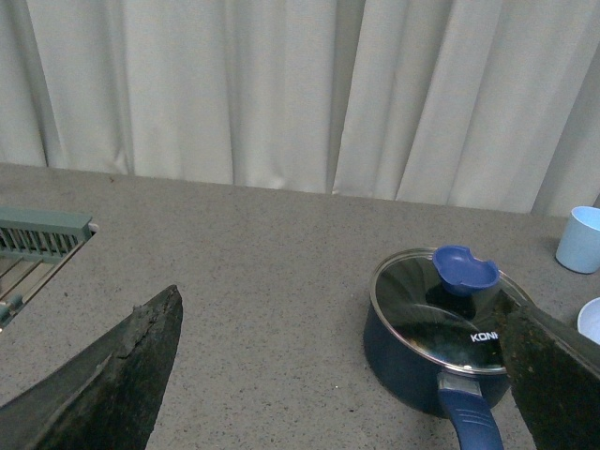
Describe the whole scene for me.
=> A dark blue pot with a glass lid and a blue knob sits on the right side of a speckled grey-brown surface, its handle pointing towards the camera. A grey-green rack is partly in view on the left, and a light blue cup and a white round item are at the right edge. A pale curtain hangs across the back, and two dark gripper fingers reach in from the lower corners.
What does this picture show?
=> It shows a dark blue pot with a lid on a grey-brown surface, with a rack at the left, a light blue cup and part of a white item at the right, and a pale curtain behind.
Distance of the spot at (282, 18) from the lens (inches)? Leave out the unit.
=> 22.9
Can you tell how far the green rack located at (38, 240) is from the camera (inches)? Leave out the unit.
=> 24.8
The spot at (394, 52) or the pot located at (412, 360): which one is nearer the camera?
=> pot located at (412, 360)
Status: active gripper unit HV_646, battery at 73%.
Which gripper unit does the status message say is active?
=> HV_646
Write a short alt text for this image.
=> A lidded dark blue pot on a tabletop in front of a pale curtain, seen between two dark gripper fingers.
